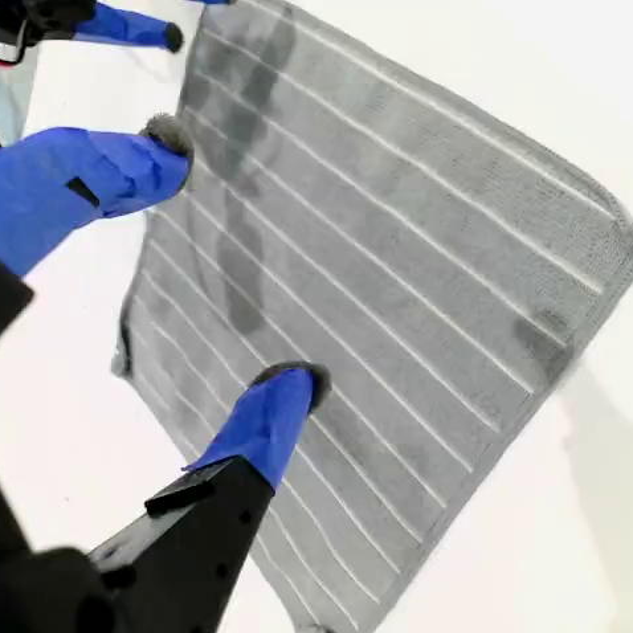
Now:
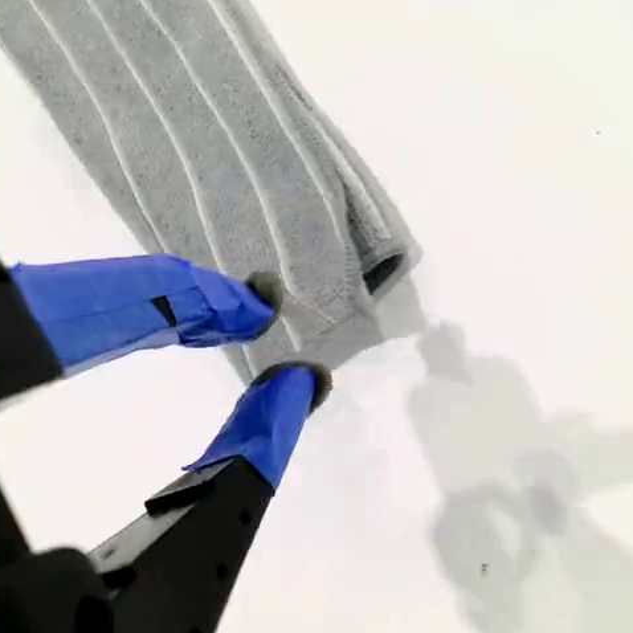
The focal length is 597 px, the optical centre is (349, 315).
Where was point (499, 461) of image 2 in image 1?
out of view
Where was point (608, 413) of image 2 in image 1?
out of view
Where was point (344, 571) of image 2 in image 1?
out of view
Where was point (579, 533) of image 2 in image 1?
out of view
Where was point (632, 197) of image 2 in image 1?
out of view
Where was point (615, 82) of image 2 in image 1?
out of view
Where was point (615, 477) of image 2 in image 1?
out of view
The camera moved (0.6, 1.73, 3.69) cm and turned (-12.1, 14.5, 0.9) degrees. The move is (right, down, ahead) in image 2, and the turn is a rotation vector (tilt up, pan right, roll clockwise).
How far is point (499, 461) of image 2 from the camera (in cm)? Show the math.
Same point in image 1: out of view, so can't triangulate
Depth by eye ≈ 21.9 cm
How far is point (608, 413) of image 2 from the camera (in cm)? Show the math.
Same point in image 1: out of view, so can't triangulate
Depth by eye ≈ 19.7 cm
